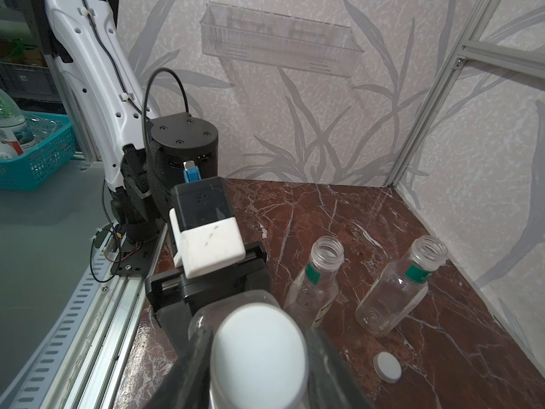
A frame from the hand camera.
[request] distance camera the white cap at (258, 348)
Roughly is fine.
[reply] Roughly 0.08 m.
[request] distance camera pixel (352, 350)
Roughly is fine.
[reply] Roughly 0.41 m.
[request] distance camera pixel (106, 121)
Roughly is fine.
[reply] Roughly 0.27 m.
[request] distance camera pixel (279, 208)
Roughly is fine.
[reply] Roughly 0.66 m.
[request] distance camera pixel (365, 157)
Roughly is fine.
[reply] Roughly 0.82 m.
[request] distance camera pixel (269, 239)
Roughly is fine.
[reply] Roughly 0.57 m.
